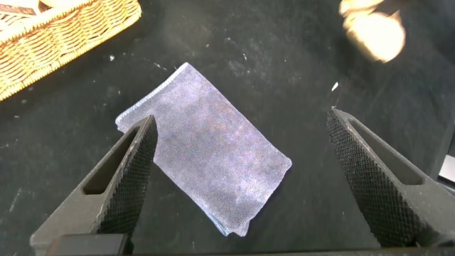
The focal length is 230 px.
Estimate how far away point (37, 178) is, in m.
0.216
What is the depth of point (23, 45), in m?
0.209
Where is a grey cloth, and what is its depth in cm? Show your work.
Position in the image: (217, 157)
Opposite edges: (152, 92), (264, 204)
Span in pixels = sqrt((264 - 152)^2 + (204 - 92)^2) = 158 px
Actual span ≈ 17.9 cm
Depth = focal length * actual span / span in pixels = 230 * 17.9 / 158 = 26.1 cm
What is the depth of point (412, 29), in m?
0.452
